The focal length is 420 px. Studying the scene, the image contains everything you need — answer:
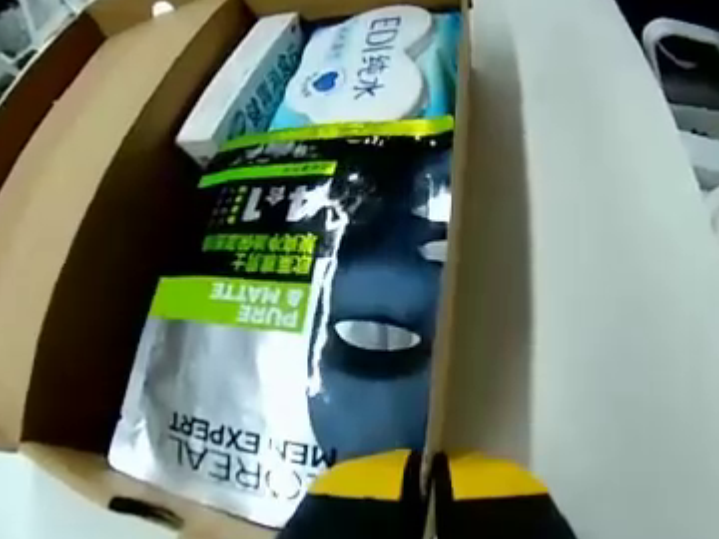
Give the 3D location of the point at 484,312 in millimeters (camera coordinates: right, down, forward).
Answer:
(58, 20, 189)

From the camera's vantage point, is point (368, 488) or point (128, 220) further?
point (128, 220)

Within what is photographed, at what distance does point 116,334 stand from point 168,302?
0.041m

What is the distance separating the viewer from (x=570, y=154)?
21.6cm

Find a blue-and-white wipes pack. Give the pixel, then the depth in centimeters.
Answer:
[366,64], 19.4 centimeters

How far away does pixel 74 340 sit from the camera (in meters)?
0.148

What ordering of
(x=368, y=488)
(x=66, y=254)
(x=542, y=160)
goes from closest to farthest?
(x=368, y=488) < (x=66, y=254) < (x=542, y=160)

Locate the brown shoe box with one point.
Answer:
(68, 224)

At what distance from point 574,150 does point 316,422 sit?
0.667ft

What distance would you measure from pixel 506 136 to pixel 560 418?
0.162 m

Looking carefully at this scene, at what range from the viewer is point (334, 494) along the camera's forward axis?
3.20 inches

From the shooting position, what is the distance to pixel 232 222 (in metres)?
0.165

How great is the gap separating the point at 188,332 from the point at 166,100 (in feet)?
0.415

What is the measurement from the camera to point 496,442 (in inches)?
6.38

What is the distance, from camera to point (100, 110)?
20.0 cm

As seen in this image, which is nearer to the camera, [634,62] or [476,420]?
[476,420]

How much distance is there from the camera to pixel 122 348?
17.3 cm

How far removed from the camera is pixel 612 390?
157 mm

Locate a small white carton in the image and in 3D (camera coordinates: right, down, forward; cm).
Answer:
[236, 86], at (-6.9, -9.8, 20.6)

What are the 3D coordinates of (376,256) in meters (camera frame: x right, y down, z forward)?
(0.006, -0.004, 0.143)
